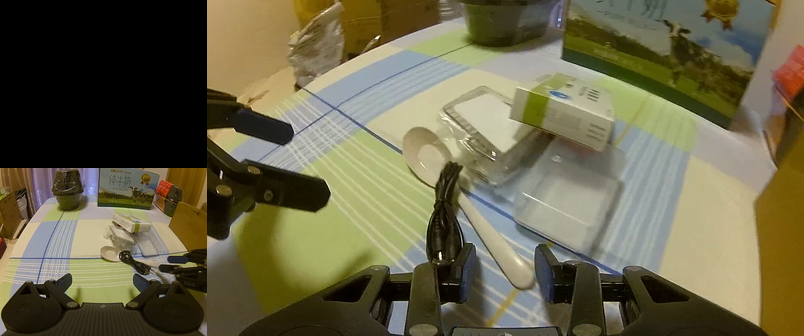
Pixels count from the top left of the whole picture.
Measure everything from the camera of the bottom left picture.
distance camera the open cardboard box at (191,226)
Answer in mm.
260mm.
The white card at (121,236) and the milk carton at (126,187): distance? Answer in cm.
27.4cm.
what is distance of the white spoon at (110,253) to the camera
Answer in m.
0.257m.
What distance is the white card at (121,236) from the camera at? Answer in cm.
24.7cm.
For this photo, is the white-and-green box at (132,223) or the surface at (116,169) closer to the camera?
The white-and-green box at (132,223).
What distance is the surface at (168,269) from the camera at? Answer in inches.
7.0in.
